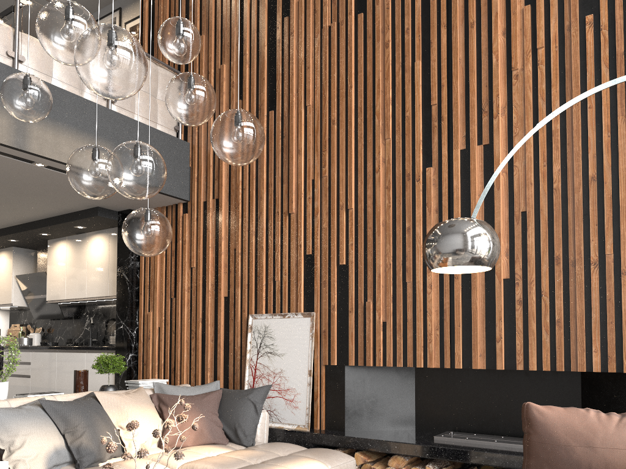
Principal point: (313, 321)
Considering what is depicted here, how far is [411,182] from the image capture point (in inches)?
163

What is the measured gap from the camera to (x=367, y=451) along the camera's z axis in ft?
13.9

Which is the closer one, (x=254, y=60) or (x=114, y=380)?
(x=254, y=60)

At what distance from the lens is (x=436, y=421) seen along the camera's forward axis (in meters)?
4.43

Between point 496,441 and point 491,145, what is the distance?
2.12 m

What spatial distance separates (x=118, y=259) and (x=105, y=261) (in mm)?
566

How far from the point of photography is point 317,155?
463 centimetres

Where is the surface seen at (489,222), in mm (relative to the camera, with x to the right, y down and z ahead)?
(1260, -705, 3810)

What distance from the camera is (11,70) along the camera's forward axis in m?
4.00

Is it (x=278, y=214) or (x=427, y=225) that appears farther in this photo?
(x=278, y=214)

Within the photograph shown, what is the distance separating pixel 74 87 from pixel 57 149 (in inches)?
25.3

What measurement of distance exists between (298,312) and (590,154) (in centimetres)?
246

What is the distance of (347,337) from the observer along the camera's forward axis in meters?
4.41

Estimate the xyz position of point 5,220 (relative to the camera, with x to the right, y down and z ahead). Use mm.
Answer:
(-3642, -1203, 6344)

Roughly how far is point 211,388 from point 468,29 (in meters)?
3.49

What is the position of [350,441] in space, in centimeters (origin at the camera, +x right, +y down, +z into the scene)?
(29, 94, 416)

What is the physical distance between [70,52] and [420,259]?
2756mm

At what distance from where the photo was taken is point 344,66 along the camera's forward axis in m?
4.51

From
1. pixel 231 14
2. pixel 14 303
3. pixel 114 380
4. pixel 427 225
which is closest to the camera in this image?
pixel 427 225

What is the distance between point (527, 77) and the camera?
368 centimetres

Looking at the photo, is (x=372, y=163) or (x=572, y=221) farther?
(x=372, y=163)

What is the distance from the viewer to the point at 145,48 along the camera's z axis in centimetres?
594

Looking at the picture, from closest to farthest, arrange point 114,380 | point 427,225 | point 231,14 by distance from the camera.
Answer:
1. point 427,225
2. point 231,14
3. point 114,380
